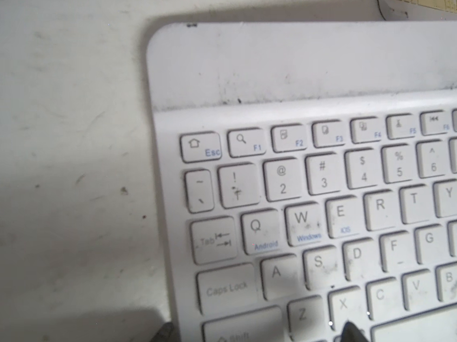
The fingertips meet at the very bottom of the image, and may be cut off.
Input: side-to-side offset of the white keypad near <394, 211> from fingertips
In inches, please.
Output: The sideways correction needed to align the end effector with the white keypad near <394, 211> is 2.2 in to the right.
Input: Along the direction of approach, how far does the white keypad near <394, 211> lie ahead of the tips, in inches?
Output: Measured along the approach axis, the fingertips are short of the white keypad near <394, 211> by 1.2 in.
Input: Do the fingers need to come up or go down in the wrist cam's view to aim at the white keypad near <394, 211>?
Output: Going by the hand-eye camera, the hand must shift toward the white keypad near <394, 211> up.
